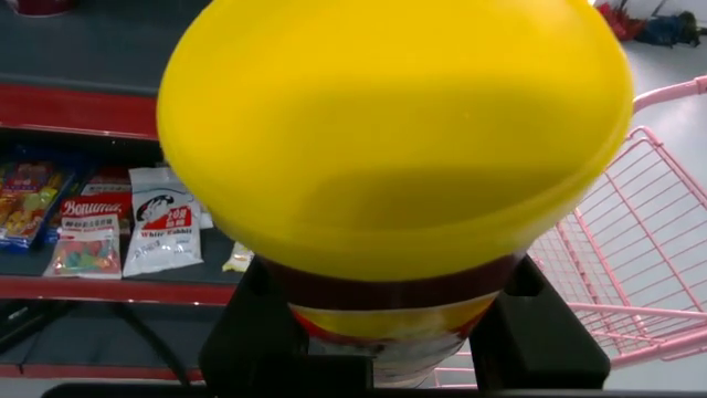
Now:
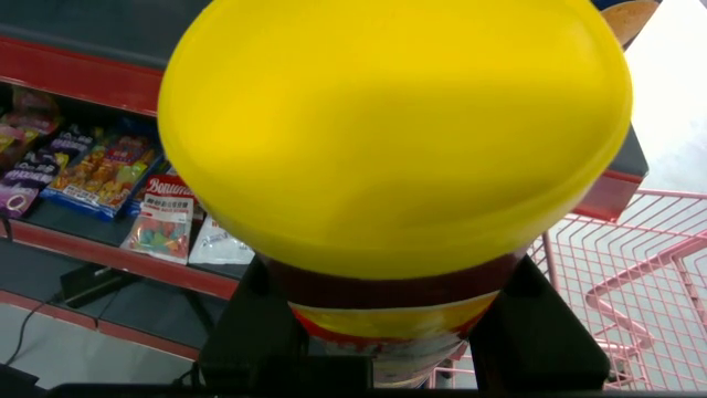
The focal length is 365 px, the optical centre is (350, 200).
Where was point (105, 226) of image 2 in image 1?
[19, 258]
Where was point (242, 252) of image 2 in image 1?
[177, 256]
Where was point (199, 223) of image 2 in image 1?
[127, 237]
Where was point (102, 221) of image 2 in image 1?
[14, 255]
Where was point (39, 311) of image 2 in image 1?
out of view
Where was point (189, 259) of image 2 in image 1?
[123, 272]
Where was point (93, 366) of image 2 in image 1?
out of view
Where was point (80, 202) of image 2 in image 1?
out of view
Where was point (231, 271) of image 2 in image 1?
[171, 276]
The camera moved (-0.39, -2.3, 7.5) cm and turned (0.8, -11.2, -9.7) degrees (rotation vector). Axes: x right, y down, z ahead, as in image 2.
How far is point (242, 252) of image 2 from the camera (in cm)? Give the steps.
Same point in image 1: (177, 256)
Lens distortion: small
With the camera's turn undone = (177, 256) rotated by (-0.8, 11.2, 9.7) degrees = (251, 235)
Shift in y = 235 - 252 = -17 px
Pixels from centre = 235 - 200 = 35 px
Depth = (focal length * move down - pixels from centre * move ahead) / shift = (365 * (-2.3) - 35 * 7.5) / (-17) = (-839.5 - 262.5) / (-17) = -1102 / (-17) = 64.8 cm
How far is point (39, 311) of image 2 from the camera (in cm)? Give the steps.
Same point in image 1: out of view, so can't triangulate
Estimated depth ≈ 100.1 cm
